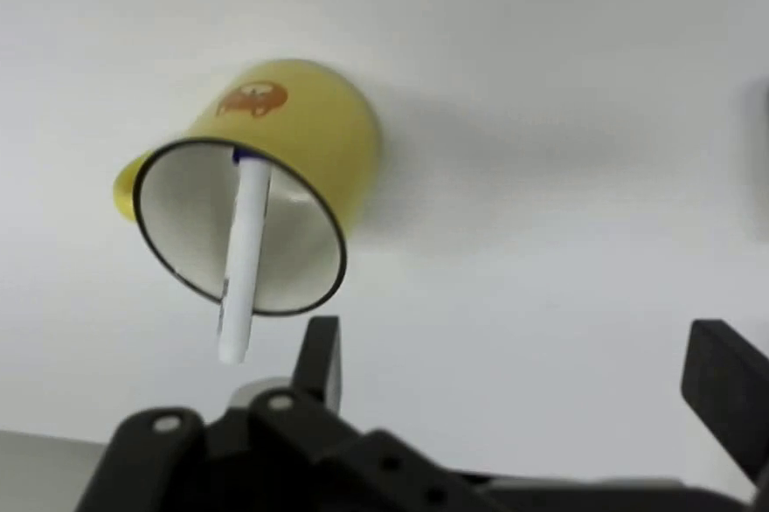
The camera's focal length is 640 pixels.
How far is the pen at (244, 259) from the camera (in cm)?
26.5
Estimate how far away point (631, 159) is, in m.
0.31
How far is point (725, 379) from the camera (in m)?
0.14
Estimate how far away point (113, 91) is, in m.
0.35
